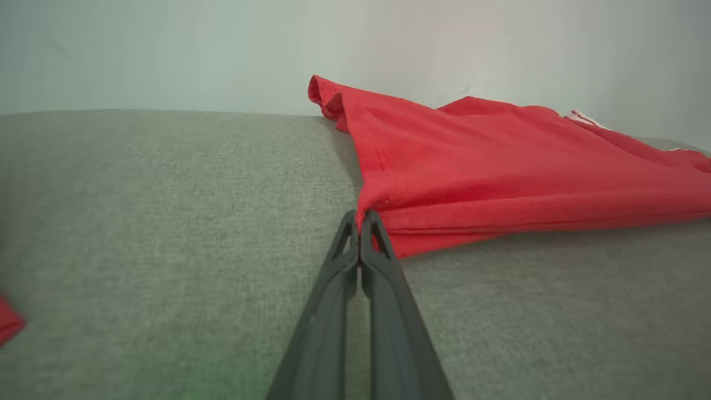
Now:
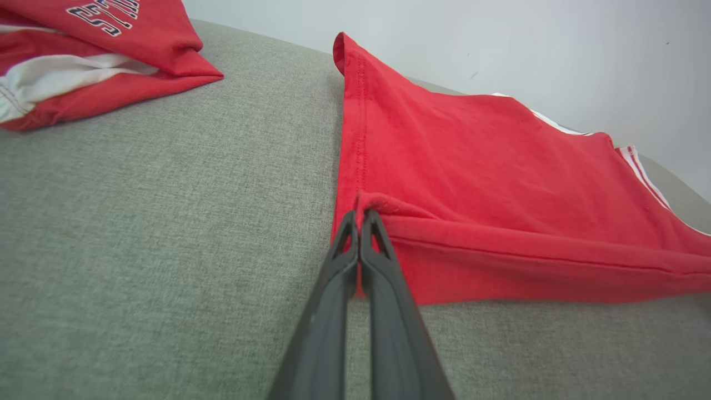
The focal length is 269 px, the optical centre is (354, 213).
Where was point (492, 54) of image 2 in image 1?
[484, 67]
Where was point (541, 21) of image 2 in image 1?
[537, 17]
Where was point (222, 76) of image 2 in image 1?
[17, 318]
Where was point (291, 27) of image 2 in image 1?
[222, 83]
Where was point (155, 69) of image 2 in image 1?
out of view
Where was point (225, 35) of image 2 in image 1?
[86, 147]
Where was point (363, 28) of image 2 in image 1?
[318, 66]
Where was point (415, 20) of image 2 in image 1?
[383, 44]
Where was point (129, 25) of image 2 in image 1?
out of view
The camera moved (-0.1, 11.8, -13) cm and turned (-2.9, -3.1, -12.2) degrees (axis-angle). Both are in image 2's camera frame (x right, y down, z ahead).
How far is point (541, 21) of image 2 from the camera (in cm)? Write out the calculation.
Same point in image 1: (537, 17)
Lens distortion: too large to triangulate
Estimated depth ≈ 48.4 cm
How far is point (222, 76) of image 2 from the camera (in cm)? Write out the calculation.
Same point in image 1: (17, 318)
Lens distortion: too large to triangulate
Estimated depth ≈ 21.4 cm
